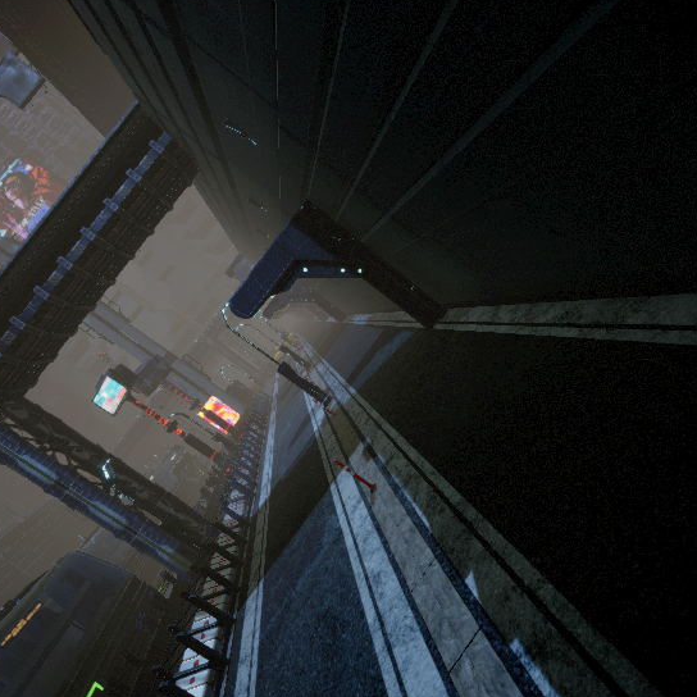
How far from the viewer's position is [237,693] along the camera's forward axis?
25.9 feet

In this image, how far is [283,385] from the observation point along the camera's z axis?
3604cm

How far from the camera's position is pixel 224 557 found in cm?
1243

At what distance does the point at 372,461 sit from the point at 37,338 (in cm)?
1353

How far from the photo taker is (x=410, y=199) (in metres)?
7.03

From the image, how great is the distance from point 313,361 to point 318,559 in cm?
2113

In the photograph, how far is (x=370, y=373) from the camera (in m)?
14.2

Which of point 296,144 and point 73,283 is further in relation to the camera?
point 73,283

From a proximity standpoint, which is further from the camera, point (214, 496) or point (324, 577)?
point (214, 496)

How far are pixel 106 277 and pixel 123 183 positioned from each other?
382 cm

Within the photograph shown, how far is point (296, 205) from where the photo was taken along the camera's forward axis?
1209 centimetres

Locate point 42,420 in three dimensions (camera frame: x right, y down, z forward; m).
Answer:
(-12.87, 3.01, 16.81)

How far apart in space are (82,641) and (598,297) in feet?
57.5

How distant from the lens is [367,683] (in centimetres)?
528

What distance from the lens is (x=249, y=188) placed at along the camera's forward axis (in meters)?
15.2

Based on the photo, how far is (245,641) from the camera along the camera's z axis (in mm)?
9062

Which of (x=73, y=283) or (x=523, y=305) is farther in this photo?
(x=73, y=283)

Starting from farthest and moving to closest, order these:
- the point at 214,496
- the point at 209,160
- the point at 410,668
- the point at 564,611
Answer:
the point at 214,496 → the point at 209,160 → the point at 410,668 → the point at 564,611

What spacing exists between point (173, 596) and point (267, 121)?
16204 millimetres

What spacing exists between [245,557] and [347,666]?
806cm

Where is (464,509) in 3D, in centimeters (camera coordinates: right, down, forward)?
(157, 218, 579)

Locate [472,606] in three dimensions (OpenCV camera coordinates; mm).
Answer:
(1350, 2830, 4712)

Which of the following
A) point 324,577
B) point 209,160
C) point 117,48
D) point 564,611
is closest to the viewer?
point 564,611
